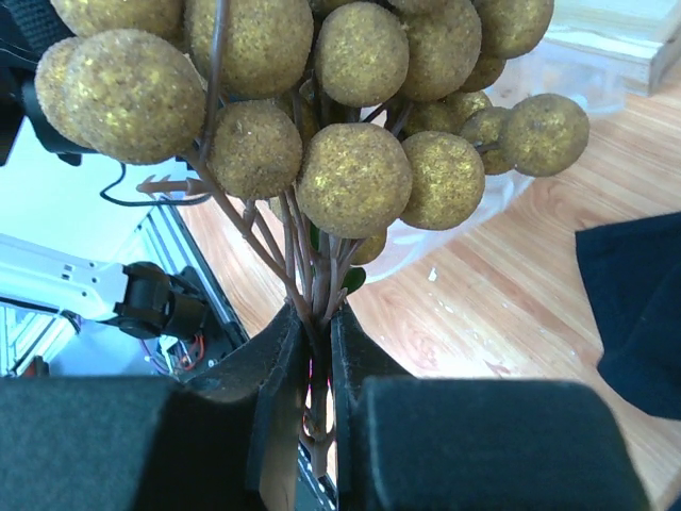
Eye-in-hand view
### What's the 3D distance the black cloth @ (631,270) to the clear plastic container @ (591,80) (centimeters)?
About 20.6 centimetres

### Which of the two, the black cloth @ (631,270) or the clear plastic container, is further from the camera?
The clear plastic container

